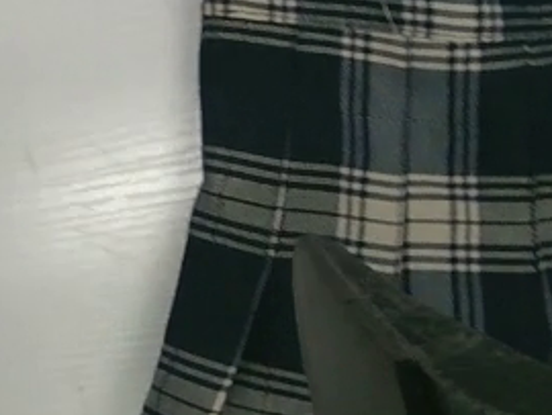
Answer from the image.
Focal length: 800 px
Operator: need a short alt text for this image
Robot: Pleated garment beside a gripper finger
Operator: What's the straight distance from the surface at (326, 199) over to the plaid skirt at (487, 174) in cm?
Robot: 6.6 cm.
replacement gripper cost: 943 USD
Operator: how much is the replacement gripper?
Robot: 943 USD
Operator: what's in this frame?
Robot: A dark plaid pleated skirt lies on a glossy white surface, with a dark gripper finger reaching in from the bottom.
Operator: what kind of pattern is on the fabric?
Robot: It has a plaid pattern of crossing light and dark stripes.
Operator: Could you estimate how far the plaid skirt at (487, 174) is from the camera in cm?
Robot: 33.8 cm.
